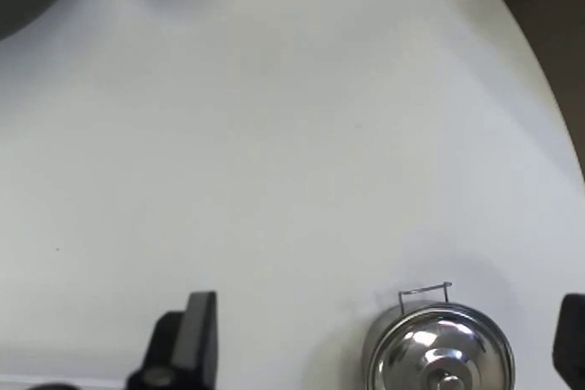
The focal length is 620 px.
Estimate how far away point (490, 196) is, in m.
0.436
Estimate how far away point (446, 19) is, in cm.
42.0
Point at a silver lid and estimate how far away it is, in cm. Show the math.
Location: (441, 364)
Edges: (367, 377), (513, 377)
Size in pixels = 513 − 367 = 146 px
Actual size ≈ 9.6 cm
Distance = focal length × actual size ÷ size in pixels = 620 × 9.6 ÷ 146 = 40.8 cm
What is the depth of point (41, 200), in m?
0.421
